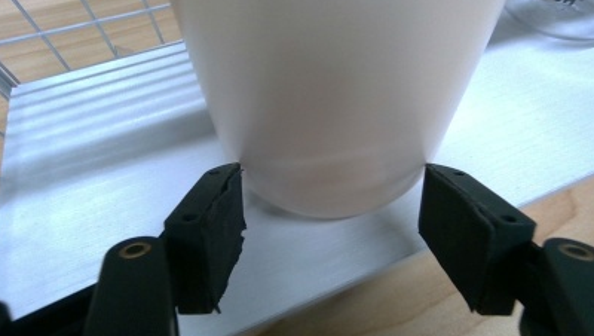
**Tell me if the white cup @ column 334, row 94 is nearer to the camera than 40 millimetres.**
no

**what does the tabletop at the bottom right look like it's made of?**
Light wood

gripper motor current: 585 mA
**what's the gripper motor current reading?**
The gripper motor current is 585 mA.

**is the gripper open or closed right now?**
It's open, with the fingers spread on either side of the cup.

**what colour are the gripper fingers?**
Black

